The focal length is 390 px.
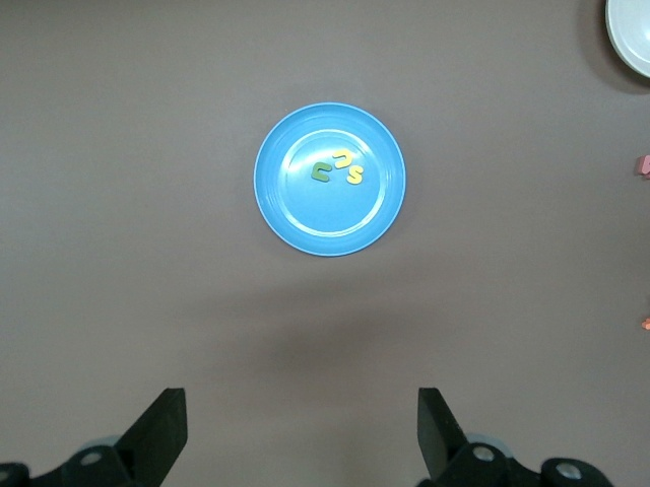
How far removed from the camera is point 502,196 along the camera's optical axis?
1.785ft

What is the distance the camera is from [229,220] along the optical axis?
1.760 ft

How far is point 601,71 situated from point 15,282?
0.849 meters

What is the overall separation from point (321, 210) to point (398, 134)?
14.6cm

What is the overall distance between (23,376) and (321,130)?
0.544 meters

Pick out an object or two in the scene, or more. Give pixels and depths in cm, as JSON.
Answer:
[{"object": "plate", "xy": [305, 222], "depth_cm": 53.3}]

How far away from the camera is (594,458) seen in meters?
0.599

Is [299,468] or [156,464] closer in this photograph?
[156,464]

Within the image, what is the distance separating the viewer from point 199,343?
1.828 ft

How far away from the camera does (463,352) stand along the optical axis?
0.571 metres

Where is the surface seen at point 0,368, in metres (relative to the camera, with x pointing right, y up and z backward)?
(-0.464, -0.171, -0.553)

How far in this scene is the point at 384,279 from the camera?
55.3 cm

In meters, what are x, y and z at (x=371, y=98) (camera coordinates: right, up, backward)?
(0.057, 0.198, -0.521)

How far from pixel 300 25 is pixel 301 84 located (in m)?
0.074

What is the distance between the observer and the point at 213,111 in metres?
0.517

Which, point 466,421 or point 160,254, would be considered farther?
point 466,421

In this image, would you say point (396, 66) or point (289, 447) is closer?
point (396, 66)

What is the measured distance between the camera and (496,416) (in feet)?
1.921
